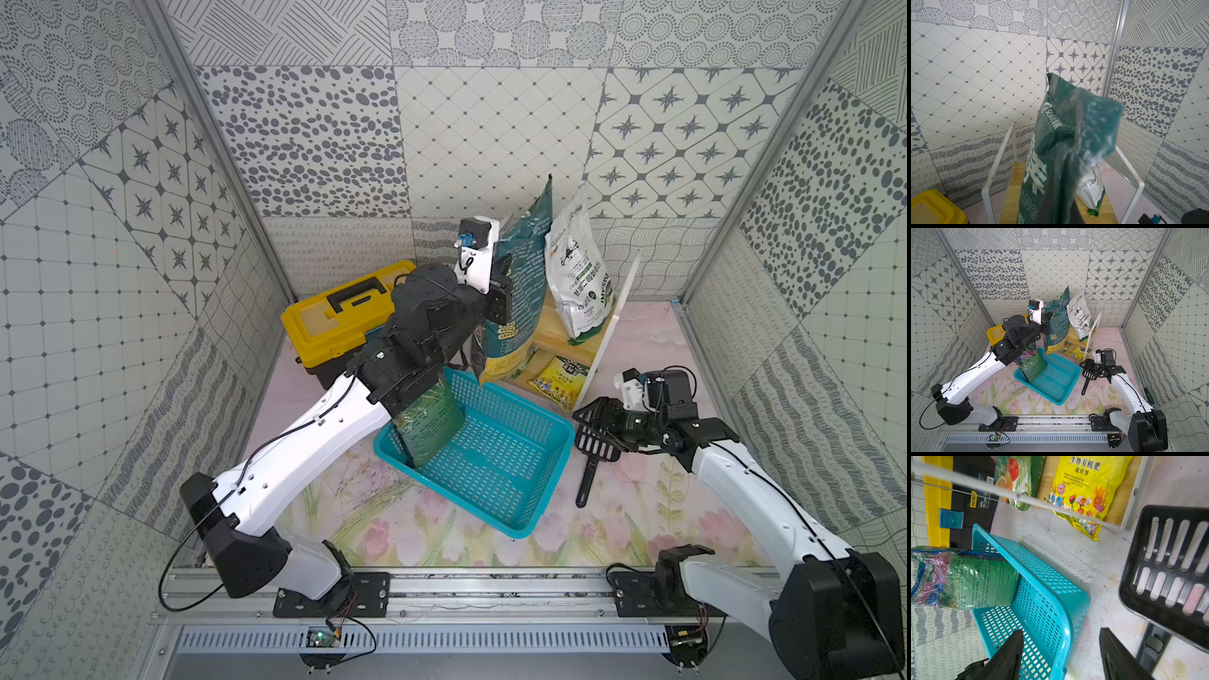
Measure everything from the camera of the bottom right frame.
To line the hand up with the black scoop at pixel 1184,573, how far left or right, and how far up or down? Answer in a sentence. The horizontal and vertical correction to target the black scoop at pixel 1184,573 is 13.2 centimetres to the right and 1.6 centimetres up.
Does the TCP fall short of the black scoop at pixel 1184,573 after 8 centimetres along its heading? No
